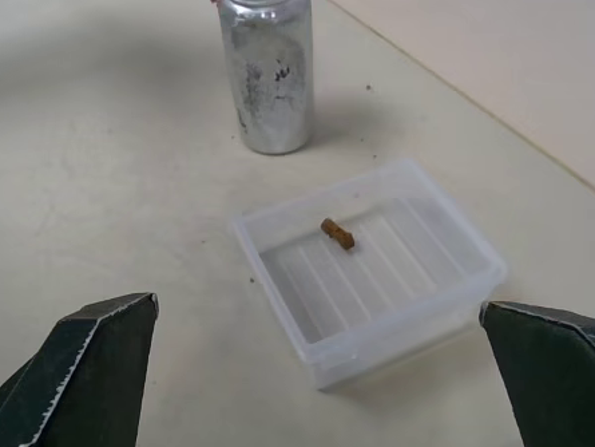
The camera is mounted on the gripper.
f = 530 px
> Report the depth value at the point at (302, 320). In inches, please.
about 10.5 in
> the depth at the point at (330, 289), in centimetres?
about 27.8 cm
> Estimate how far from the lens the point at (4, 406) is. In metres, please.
about 0.059 m
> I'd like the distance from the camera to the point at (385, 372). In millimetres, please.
about 244 mm
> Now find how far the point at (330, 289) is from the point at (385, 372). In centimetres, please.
about 5.4 cm
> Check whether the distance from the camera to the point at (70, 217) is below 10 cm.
no
